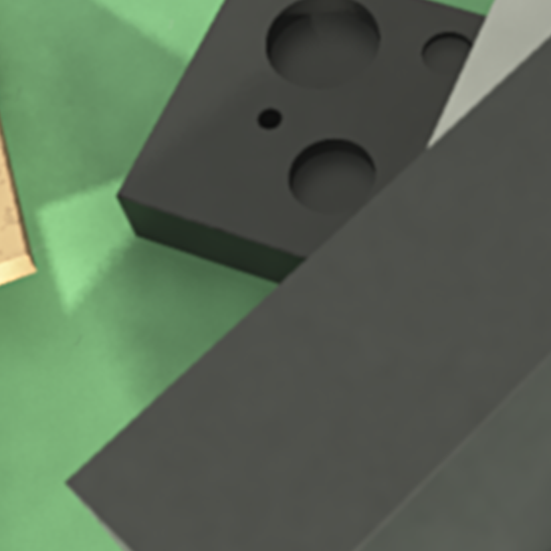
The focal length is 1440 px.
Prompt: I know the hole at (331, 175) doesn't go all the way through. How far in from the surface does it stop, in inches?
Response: 0.3

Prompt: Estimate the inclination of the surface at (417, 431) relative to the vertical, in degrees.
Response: 90

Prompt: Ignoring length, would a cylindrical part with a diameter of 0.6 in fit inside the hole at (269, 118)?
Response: no

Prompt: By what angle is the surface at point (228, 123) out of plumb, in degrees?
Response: 90

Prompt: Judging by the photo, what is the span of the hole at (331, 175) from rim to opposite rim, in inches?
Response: 1.0

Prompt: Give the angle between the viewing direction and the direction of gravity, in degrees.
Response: 29

